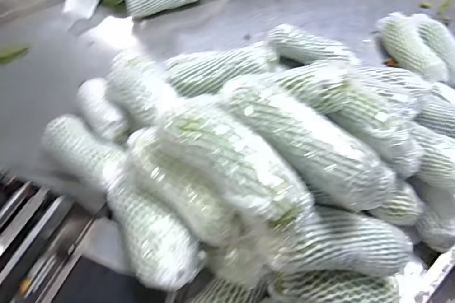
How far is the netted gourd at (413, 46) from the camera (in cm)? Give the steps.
Opposite edges: (391, 13), (444, 82)
True size ≈ 20.6 cm
Apparent size = sqrt((444 - 391)^2 + (82 - 13)^2) = 87 px
Focal length ≈ 340 px
Distance = focal length * true size / apparent size = 340 * 20.6 / 87 = 80.5 cm
